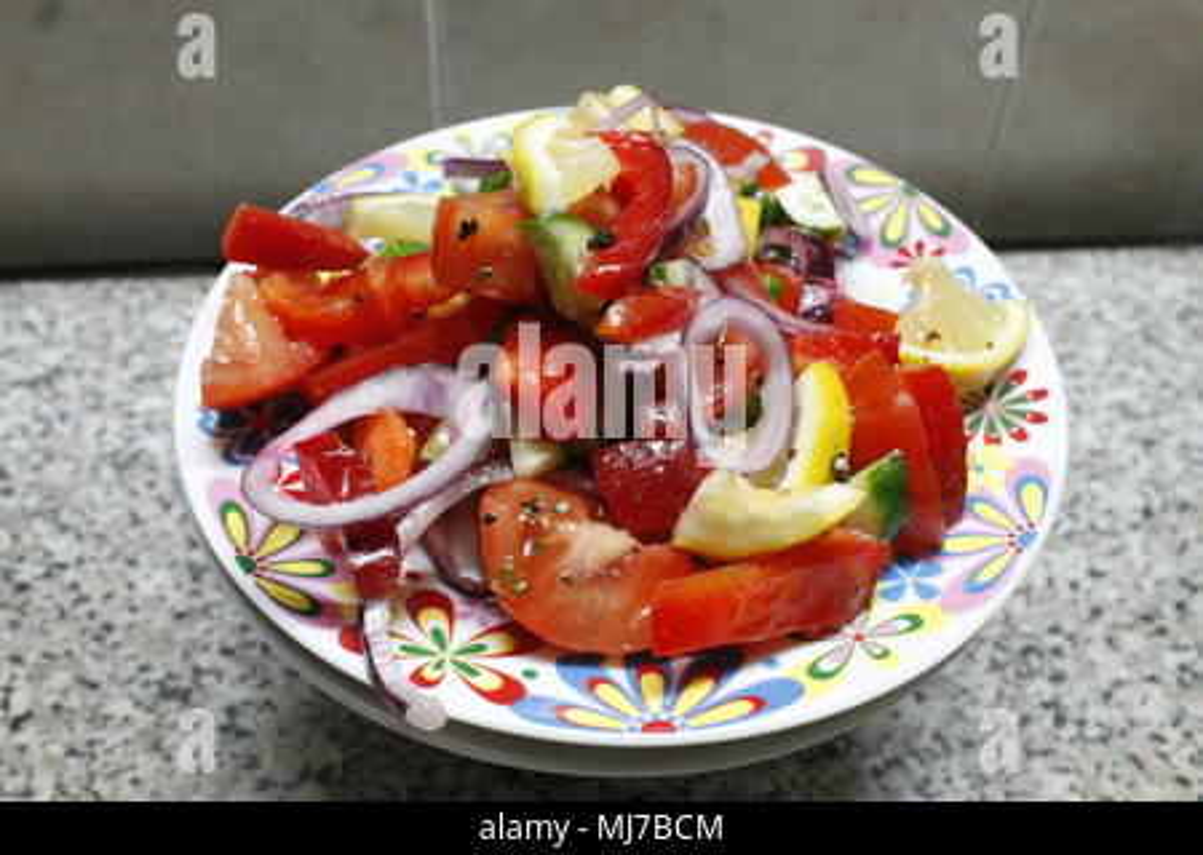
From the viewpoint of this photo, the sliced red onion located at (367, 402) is 48.6 cm away.
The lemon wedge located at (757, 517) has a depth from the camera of 44.7 cm.
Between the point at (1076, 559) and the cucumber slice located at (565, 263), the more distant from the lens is the point at (1076, 559).
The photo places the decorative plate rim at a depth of 45.9 cm.
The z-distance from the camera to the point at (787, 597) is 45.2 cm.
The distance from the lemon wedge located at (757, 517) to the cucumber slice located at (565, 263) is 8.0 cm.
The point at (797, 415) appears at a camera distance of 47.4 cm.
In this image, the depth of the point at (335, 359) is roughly 51.2 cm.
